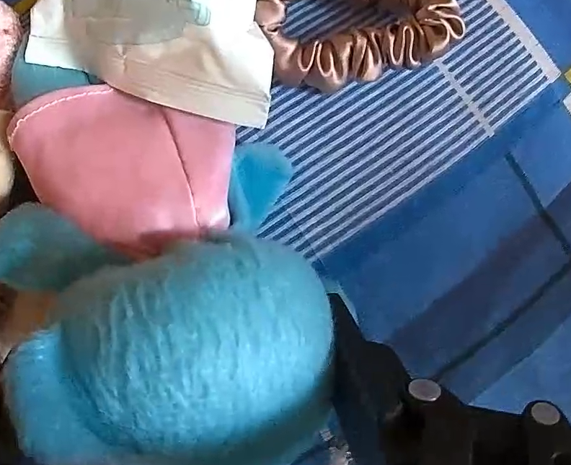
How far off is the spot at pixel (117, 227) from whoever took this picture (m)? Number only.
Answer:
0.102
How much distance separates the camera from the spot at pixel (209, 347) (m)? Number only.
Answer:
0.071
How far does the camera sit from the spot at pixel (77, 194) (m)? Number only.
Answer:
0.105
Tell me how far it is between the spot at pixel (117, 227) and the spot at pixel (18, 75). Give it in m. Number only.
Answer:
0.071
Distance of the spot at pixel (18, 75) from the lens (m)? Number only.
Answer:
0.120
